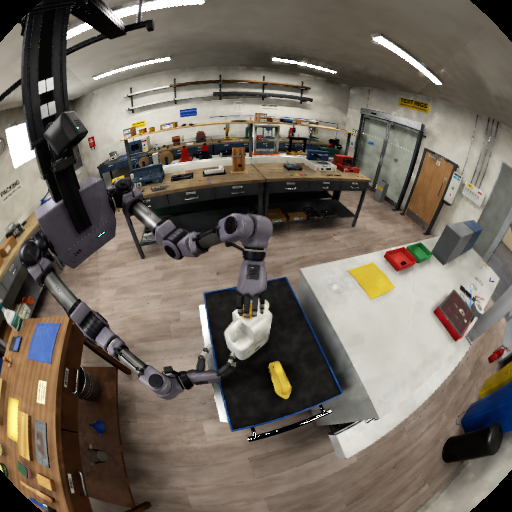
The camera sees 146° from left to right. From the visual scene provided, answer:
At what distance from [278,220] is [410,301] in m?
2.030

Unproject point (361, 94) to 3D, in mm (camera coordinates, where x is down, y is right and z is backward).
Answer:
(-4645, 3035, -3886)

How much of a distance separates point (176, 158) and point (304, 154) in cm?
342.8

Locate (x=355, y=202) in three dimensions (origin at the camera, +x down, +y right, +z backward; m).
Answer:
(-1.177, 2.189, -3.945)

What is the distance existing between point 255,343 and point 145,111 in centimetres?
544.8

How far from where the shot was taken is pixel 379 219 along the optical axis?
136.33 inches

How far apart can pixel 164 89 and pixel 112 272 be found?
4.322 meters

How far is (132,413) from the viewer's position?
3.486 ft

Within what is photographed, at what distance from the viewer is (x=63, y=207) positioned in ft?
1.409

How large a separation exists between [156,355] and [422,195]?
204.87 inches

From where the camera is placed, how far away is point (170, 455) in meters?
0.863

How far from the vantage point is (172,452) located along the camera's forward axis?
886 mm

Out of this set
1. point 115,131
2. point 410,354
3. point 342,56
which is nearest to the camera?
point 410,354

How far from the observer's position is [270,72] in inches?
141.59

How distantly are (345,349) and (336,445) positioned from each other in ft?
2.074

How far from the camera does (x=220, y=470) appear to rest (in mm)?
826

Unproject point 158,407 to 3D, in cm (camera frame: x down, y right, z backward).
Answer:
(121.6, -78.2, -115.6)

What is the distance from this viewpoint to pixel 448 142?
7.196ft

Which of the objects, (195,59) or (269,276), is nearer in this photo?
(269,276)

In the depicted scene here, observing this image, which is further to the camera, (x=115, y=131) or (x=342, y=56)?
(x=115, y=131)

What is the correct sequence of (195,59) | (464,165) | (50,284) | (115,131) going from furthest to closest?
(115,131)
(195,59)
(464,165)
(50,284)

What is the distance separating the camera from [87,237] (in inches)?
21.79
